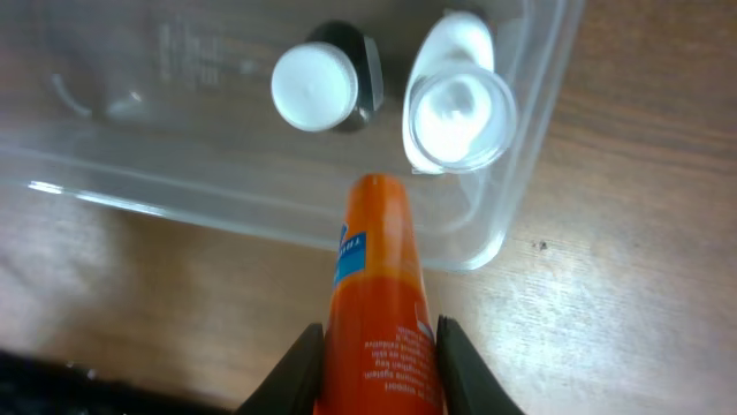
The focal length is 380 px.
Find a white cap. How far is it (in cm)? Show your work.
Location: (313, 76)
Endpoints: (314, 43), (314, 130)
Span in the image = 130 - 43 = 87 px
True span ≈ 3.0 cm
Distance from the camera = focal length · true span / span in the image = 380 · 3.0 / 87 = 13.1 cm
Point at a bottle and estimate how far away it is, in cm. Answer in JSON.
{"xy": [380, 372], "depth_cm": 7.4}
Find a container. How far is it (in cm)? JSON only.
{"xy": [144, 130], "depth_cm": 27.3}
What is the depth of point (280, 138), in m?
0.263
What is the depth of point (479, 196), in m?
0.261
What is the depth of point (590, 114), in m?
0.234
